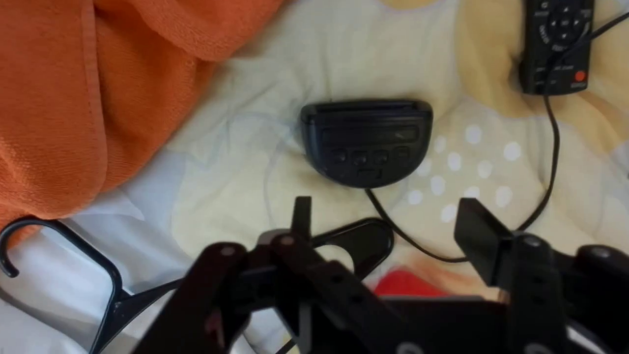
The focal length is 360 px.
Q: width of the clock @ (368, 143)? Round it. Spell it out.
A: four inches
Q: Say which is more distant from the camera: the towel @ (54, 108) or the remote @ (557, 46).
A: the remote
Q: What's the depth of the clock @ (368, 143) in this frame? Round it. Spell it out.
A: ten inches
